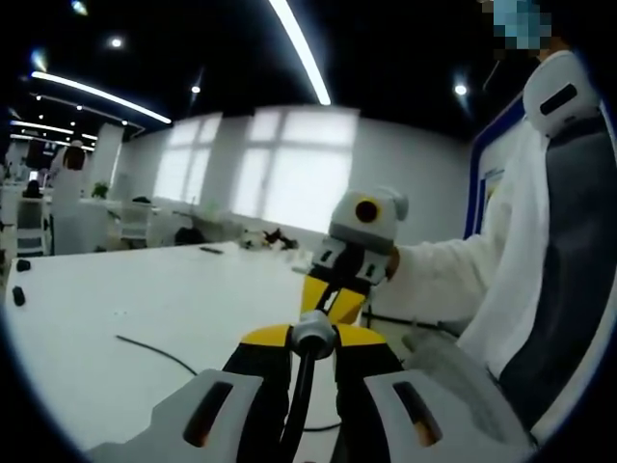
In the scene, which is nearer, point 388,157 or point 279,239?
point 279,239

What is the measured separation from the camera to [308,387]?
67 mm

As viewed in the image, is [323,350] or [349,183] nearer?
[323,350]

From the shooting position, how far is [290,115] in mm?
2621

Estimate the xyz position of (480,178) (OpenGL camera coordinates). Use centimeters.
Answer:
(196.9, 62.2, -170.4)

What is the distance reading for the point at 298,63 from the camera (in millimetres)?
1934

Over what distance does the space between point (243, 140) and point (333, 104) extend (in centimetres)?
144.1

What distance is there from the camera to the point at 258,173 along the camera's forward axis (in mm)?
2731

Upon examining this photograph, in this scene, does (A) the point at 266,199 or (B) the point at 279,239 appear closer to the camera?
(B) the point at 279,239

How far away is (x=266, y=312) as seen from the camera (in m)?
0.665

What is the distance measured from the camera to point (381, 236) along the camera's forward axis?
0.701 feet

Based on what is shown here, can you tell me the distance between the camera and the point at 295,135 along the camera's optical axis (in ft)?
8.552

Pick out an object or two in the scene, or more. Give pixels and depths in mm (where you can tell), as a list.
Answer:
- cable (300,395)
- gland (312,333): 88 mm

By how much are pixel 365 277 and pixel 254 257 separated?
1304 millimetres

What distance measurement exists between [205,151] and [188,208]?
3.336 feet

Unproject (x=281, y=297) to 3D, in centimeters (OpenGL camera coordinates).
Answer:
(-12.3, -27.5, -82.9)

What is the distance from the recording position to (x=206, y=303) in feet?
1.979

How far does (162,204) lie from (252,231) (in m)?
2.921
